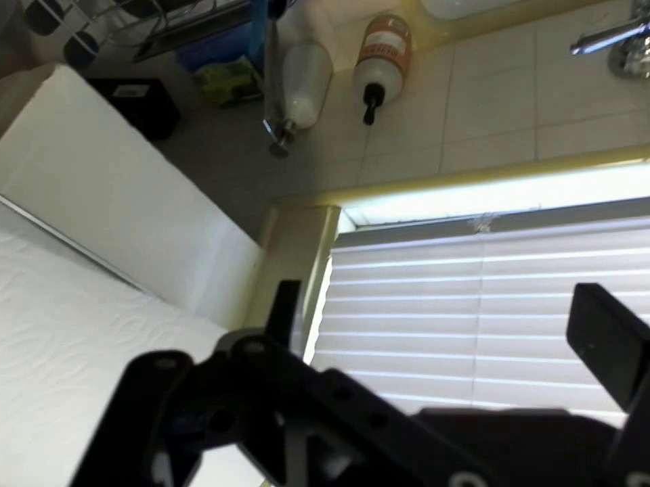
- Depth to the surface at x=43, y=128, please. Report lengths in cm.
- about 40.7 cm
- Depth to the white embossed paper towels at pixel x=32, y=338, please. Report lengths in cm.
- about 23.9 cm
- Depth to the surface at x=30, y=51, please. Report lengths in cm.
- about 87.0 cm
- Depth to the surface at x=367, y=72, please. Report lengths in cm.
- about 65.5 cm
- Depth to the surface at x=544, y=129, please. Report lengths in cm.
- about 54.7 cm
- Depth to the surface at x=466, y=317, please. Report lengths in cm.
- about 48.4 cm
